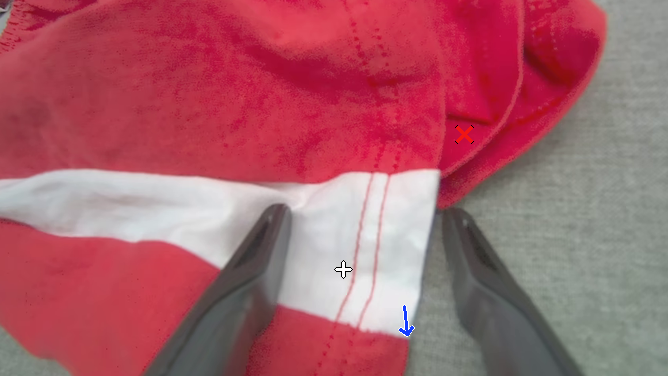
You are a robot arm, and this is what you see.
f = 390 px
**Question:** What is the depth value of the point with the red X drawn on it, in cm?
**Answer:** 10.3cm

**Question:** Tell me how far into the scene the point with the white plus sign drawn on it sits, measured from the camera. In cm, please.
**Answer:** 9.7cm

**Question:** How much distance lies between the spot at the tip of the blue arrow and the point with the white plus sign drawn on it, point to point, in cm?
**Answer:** 2.2cm

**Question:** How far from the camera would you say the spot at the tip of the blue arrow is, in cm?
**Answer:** 8.7cm

